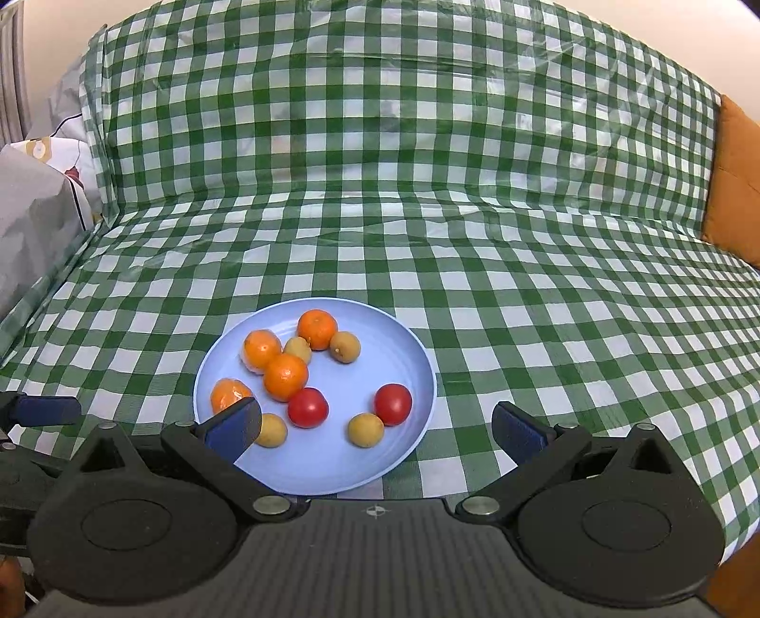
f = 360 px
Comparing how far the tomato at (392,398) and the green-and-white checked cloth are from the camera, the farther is the green-and-white checked cloth.
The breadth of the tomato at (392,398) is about 3 centimetres.
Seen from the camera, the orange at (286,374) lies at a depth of 26 centimetres.
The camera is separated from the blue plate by 24 centimetres.
